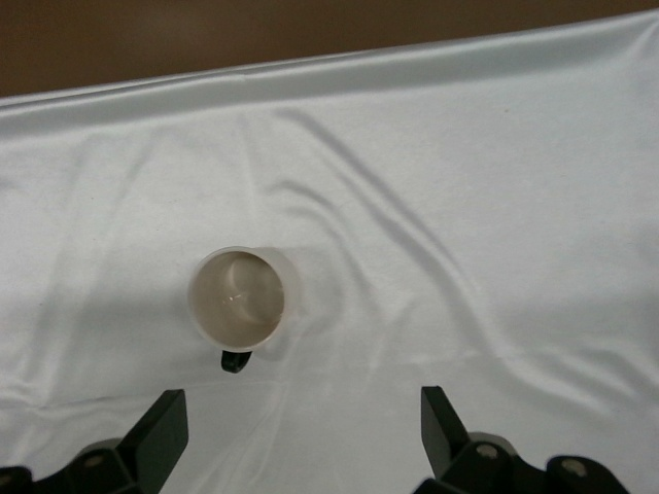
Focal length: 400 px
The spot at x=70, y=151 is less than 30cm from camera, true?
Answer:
nope
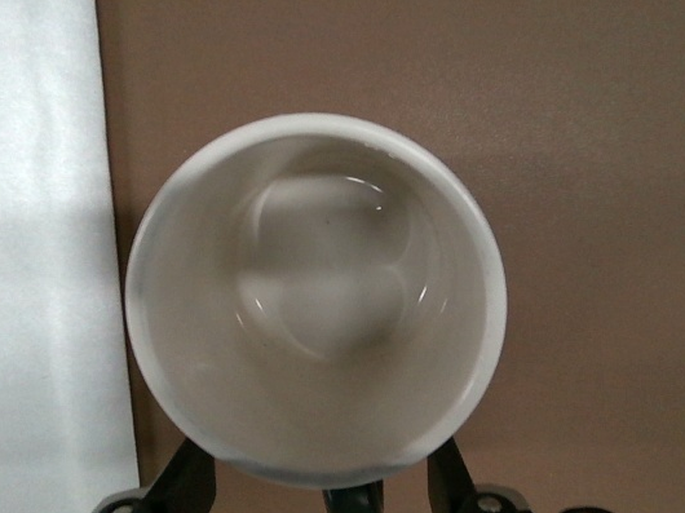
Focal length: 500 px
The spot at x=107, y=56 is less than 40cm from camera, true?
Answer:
yep
